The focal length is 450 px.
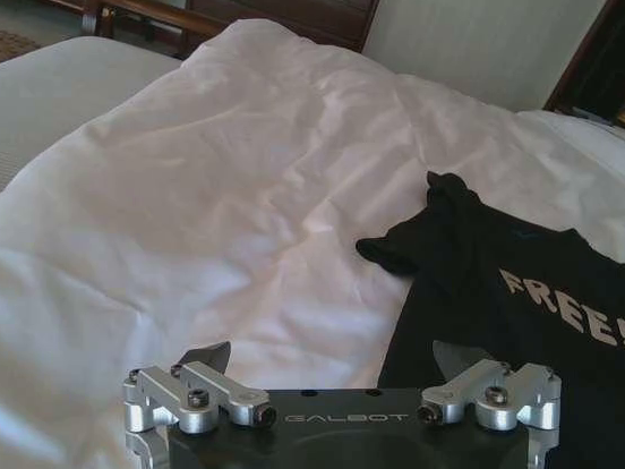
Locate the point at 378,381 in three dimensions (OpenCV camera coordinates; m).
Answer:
(0.049, 0.109, 0.329)

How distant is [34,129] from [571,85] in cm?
350.6

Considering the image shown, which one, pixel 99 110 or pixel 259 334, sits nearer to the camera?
pixel 259 334

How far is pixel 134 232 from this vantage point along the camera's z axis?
35.9cm

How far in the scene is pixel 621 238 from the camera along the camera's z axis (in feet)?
2.552

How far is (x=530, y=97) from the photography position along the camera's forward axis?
3445mm

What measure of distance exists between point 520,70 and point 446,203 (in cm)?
332.2

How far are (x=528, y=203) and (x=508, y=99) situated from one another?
10.056 feet

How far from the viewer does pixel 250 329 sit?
1.128 ft

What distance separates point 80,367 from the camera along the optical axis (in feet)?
0.884

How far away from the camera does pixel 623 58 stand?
3058 mm

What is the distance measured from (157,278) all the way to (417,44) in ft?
11.061

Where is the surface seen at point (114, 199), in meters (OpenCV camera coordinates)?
(-0.167, -0.029, 0.377)

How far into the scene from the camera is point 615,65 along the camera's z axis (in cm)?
308.9

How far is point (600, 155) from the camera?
128.5 cm

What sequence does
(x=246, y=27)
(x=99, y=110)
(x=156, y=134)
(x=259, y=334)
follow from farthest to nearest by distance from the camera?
(x=246, y=27) > (x=99, y=110) > (x=156, y=134) > (x=259, y=334)

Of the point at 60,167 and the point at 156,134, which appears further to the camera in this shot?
the point at 156,134

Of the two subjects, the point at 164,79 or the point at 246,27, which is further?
the point at 246,27

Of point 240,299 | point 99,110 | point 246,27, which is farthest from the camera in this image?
point 246,27

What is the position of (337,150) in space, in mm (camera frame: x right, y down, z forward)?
(40, -134, 717)

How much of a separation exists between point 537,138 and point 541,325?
2.991 ft

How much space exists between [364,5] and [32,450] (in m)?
2.968

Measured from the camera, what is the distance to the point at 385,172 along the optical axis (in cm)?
68.2
